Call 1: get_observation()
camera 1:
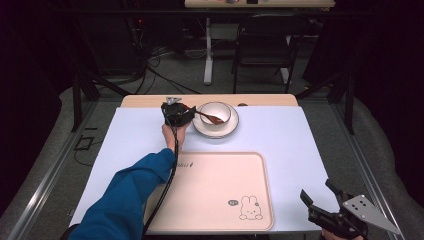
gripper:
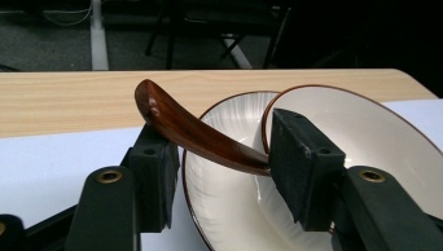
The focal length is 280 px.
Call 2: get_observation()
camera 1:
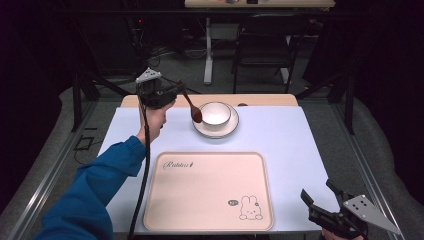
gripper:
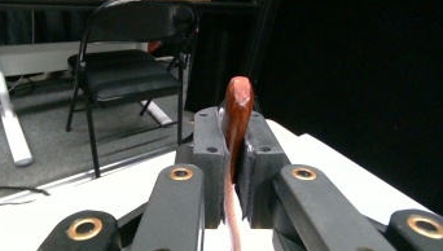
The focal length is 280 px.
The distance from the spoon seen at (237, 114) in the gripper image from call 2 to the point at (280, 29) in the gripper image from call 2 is one thousand three hundred forty-five millimetres.
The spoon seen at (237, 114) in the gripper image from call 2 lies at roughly eighty-seven millimetres from the camera.
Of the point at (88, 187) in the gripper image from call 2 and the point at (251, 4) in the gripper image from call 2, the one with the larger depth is the point at (251, 4) in the gripper image from call 2.
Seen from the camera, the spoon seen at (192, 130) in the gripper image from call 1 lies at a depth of seventy-seven millimetres.
